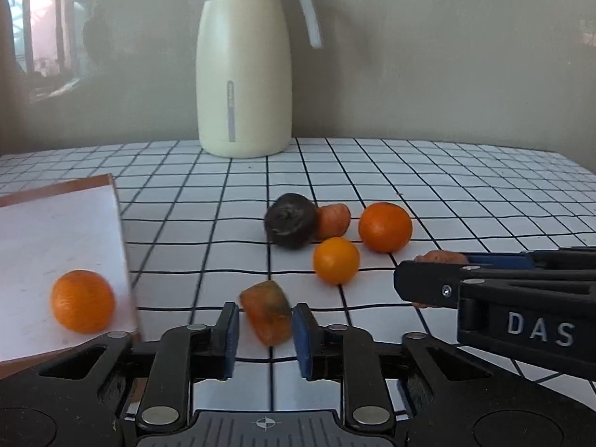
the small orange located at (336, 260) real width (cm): 3
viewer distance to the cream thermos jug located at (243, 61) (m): 0.42
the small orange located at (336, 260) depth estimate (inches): 9
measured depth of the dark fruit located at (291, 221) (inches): 11
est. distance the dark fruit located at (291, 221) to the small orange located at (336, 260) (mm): 56
